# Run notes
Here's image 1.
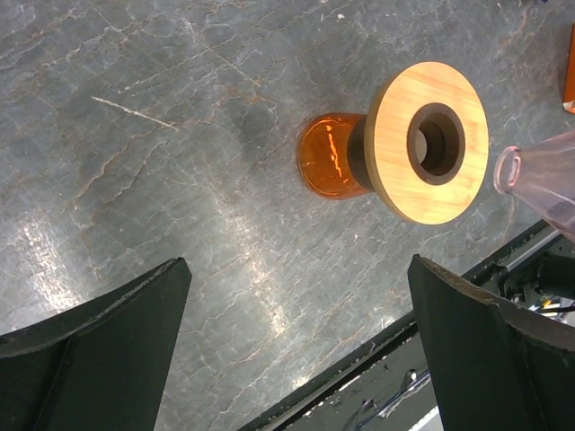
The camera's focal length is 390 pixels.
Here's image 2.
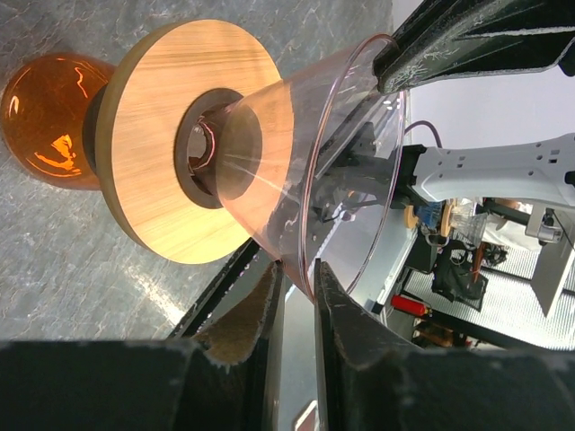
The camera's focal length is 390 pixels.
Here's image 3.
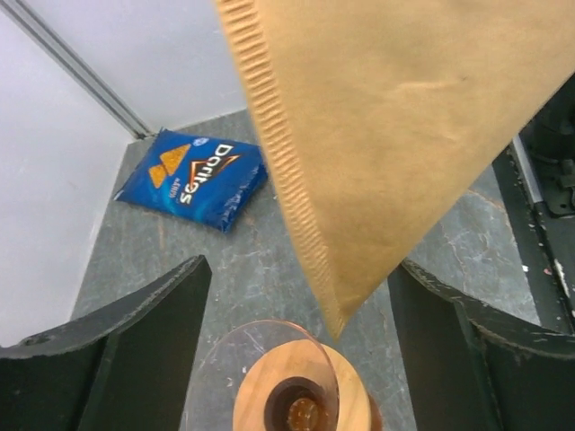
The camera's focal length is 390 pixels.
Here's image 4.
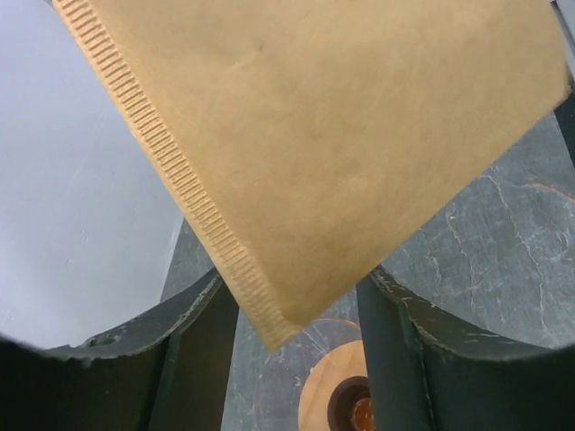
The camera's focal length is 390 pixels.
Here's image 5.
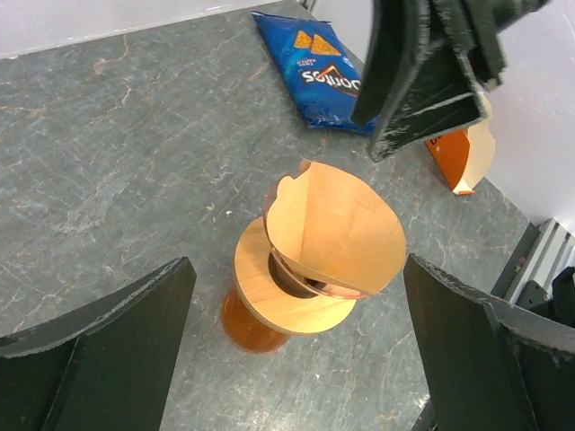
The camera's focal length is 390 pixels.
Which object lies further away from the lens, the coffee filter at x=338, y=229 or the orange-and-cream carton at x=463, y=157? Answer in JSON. {"result": "orange-and-cream carton"}
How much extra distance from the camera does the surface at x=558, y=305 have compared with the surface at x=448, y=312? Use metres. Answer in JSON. {"result_m": 0.408}
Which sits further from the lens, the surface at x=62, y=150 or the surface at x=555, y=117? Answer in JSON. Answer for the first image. {"result": "surface at x=555, y=117"}
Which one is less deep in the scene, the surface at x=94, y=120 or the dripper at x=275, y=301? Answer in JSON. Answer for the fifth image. {"result": "dripper at x=275, y=301"}
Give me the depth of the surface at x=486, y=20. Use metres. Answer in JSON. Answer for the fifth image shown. {"result_m": 0.212}
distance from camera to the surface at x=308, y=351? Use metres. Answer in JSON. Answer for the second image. {"result_m": 0.696}
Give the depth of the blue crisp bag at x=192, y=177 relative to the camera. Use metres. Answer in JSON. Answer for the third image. {"result_m": 0.674}
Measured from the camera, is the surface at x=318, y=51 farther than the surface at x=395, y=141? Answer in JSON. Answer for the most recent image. {"result": true}
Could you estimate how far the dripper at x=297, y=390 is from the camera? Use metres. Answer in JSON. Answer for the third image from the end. {"result_m": 0.336}
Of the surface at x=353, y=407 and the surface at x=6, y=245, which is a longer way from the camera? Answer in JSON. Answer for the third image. {"result": "surface at x=6, y=245"}
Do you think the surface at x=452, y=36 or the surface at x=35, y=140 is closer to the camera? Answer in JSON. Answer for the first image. {"result": "surface at x=35, y=140"}
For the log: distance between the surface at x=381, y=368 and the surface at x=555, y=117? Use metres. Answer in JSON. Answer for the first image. {"result_m": 0.478}
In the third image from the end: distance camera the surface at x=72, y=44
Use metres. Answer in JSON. {"result_m": 0.743}
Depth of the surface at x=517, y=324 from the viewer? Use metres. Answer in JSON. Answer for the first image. {"result_m": 0.080}
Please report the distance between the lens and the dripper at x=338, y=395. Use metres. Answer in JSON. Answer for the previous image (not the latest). {"result_m": 0.339}
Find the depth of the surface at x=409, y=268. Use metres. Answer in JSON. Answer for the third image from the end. {"result_m": 0.127}
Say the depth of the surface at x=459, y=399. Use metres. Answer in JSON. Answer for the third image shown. {"result_m": 0.084}
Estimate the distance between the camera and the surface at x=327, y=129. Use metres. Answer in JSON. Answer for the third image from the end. {"result_m": 0.086}
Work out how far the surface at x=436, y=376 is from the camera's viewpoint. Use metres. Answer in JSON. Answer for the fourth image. {"result_m": 0.060}
